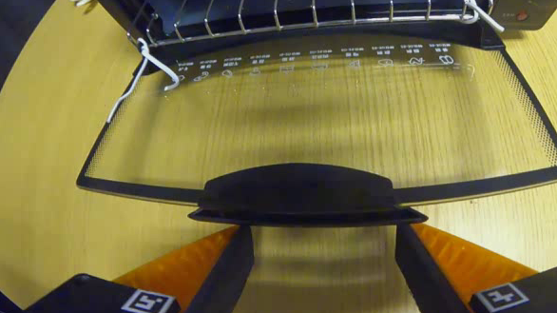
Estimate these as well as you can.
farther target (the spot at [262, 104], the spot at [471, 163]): spot at [262, 104]
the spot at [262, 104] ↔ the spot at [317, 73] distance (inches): 2
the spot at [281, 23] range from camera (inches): 7
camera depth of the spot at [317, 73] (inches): 9
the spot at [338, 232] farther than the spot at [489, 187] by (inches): 2
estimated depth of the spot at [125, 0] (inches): 7
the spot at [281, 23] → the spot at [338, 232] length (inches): 6
